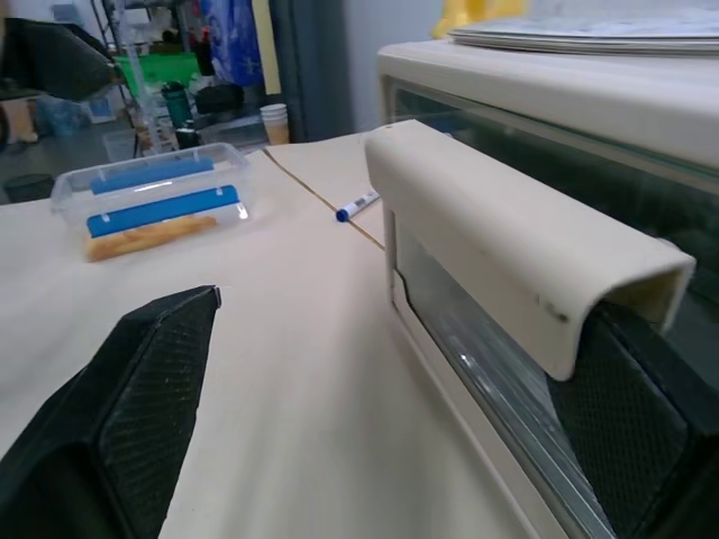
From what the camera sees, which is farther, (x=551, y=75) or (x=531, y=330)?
(x=551, y=75)

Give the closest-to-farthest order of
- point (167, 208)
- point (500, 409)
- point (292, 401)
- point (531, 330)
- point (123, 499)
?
point (123, 499)
point (531, 330)
point (500, 409)
point (292, 401)
point (167, 208)

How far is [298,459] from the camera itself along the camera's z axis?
9.10 inches

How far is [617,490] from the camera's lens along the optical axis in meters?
0.067

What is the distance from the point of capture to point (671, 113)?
0.088m

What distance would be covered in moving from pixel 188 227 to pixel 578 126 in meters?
0.431

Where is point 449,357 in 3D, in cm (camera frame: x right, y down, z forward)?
(4.9, 4.5, 22.4)

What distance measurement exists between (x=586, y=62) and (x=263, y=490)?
0.733 feet

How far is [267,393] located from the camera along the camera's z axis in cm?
27.3

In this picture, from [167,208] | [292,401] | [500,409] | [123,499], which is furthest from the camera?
[167,208]

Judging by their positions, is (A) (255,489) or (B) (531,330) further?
(A) (255,489)

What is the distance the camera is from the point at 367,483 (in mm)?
217

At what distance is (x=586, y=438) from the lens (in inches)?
2.93

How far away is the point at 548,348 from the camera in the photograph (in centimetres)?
8.0

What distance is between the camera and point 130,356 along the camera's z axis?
0.066 m

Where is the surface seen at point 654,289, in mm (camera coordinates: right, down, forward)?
(53, 4, 77)

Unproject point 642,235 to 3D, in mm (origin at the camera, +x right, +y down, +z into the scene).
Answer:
(54, -6, 82)

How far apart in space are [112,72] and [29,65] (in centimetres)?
3.0

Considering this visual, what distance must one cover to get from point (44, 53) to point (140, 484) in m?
0.191

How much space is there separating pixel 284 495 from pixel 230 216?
13.51 inches

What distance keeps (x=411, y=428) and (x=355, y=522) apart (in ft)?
0.194

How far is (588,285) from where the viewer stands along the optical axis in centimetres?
7.3
